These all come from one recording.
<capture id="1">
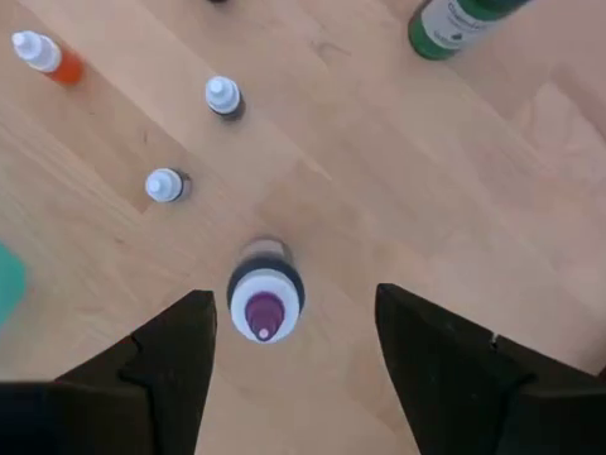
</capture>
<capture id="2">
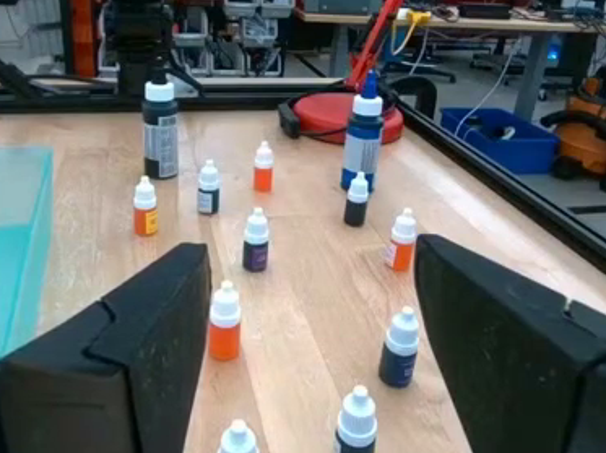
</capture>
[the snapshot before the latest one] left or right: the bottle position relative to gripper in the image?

left

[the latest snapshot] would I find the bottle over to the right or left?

right

